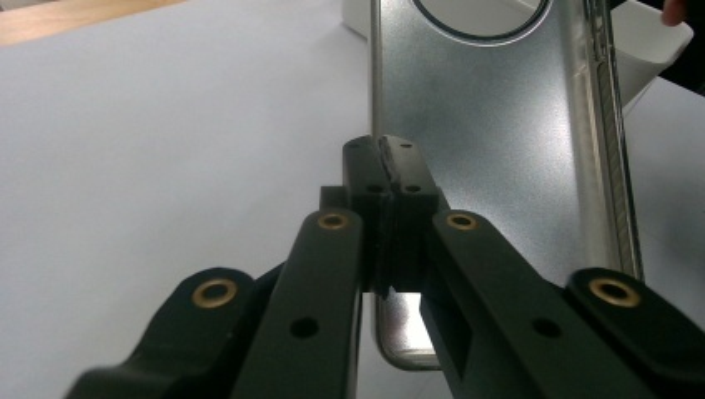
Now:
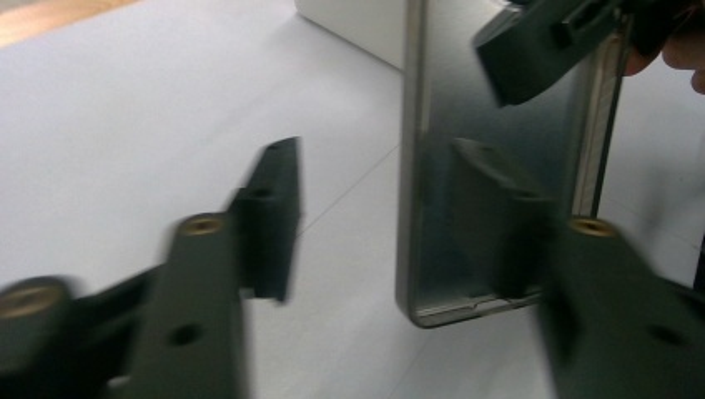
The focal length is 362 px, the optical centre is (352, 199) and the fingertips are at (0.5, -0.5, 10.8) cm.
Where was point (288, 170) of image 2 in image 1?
[383, 148]
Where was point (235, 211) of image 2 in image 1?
[352, 186]
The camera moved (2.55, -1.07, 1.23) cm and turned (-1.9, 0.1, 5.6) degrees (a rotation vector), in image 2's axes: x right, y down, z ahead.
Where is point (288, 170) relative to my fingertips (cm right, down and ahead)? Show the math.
Match in image 1: (383, 148)
Lens distortion: small
With the camera's turn undone = (383, 148) rotated by (1.9, -0.1, -5.6) degrees = (377, 133)
Parallax in x = 377 − 288 = 89 px
Pixels from centre = 377 − 352 = 25 px
Depth = (focal length × move right − pixels from centre × move ahead) ÷ parallax = (362 × 2.55 − 25 × 1.23) ÷ 89 = (923.1 − 30.75) ÷ 89 = 892.35 ÷ 89 = 10.0 cm
Right of the camera = (x − centre x) × depth ÷ focal length = (288 − 352) × 10.0 ÷ 362 = -1.8 cm
Down from the camera = (y − centre y) × depth ÷ focal length = (170 − 199) × 10.0 ÷ 362 = -0.8 cm
From the fingertips = (right, down, depth) − fingertips = (-1.8, -0.8, 10.0) − (0.5, -0.5, 10.8) = (-2.3, -0.3, -0.8) cm
Would the fingertips close on that exact spot? maybe
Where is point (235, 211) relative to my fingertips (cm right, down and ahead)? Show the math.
Match in image 1: (352, 186)
Lens distortion: small
With the camera's turn undone = (352, 186) rotated by (1.9, -0.1, -5.6) degrees = (350, 174)
Parallax in x = 350 − 235 = 115 px
Pixels from centre = 350 − 352 = -2 px
Depth = (focal length × move right − pixels from centre × move ahead) ÷ parallax = (362 × 2.55 − (-2) × 1.23) ÷ 115 = (923.1 − (-2.46)) ÷ 115 = 925.56 ÷ 115 = 8.0 cm
Right of the camera = (x − centre x) × depth ÷ focal length = (235 − 352) × 8.0 ÷ 362 = -2.6 cm
Down from the camera = (y − centre y) × depth ÷ focal length = (211 − 199) × 8.0 ÷ 362 = 0.3 cm
From the fingertips = (right, down, depth) − fingertips = (-2.6, 0.3, 8.0) − (0.5, -0.5, 10.8) = (-3.1, 0.8, -2.8) cm
Would the fingertips close on that exact spot? maybe
